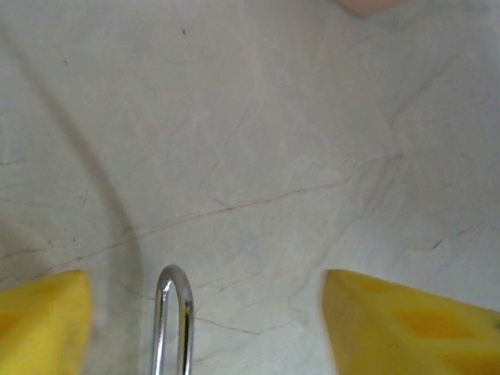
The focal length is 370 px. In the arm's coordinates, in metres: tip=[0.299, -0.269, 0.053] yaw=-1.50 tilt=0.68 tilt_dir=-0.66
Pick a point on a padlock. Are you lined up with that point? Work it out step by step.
Padlock: at (173, 319)
Where the gripper would land if lowered straight down: (158, 262)
Offset right in the picture ≈ 0.006 m
Offset up in the picture ≈ -0.020 m
Picture right, in the arm's axes = (cos(yaw), sin(yaw)) = (cos(-1.50), sin(-1.50)) = (0.071, -0.997)
Picture up, in the arm's axes = (-sin(yaw), cos(yaw)) = (0.997, 0.071)
Move = offset right × picture right + offset up × picture up = 0.006 × (0.071, -0.997) + (-0.020) × (0.997, 0.071) = (-0.020, -0.007) m
New position = tip + move = (0.299, -0.269) + (-0.020, -0.007) = (0.279, -0.276) m
Distance to move = √((-0.020)² + (-0.007)²) = 0.021 m
Lined up (within 0.02 m)? 0.021 ≥ 0.02, so no
